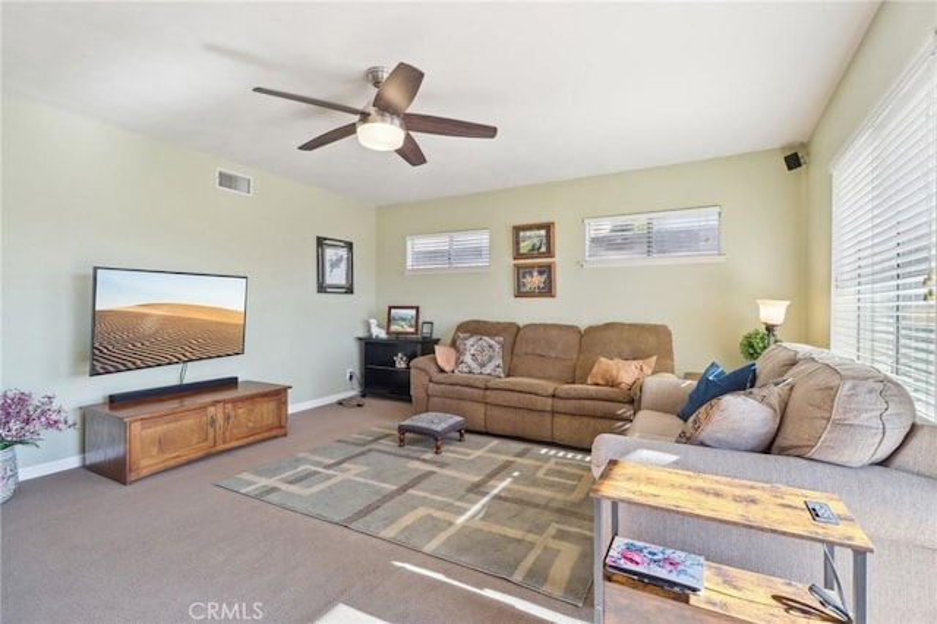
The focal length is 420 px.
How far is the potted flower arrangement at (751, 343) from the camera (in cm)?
352.0
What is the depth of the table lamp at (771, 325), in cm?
325.0
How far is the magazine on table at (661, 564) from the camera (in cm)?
134.2
